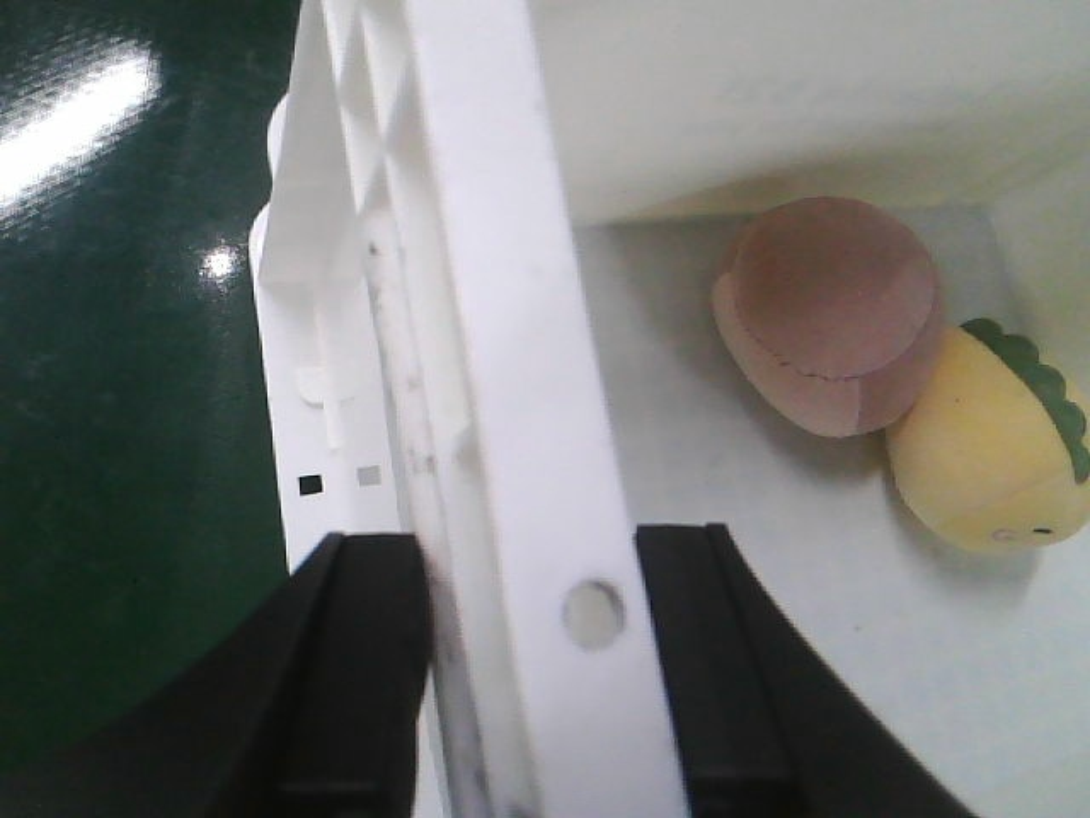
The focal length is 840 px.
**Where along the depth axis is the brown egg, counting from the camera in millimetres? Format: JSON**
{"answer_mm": 293}

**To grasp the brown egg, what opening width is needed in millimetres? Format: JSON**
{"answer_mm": 80}

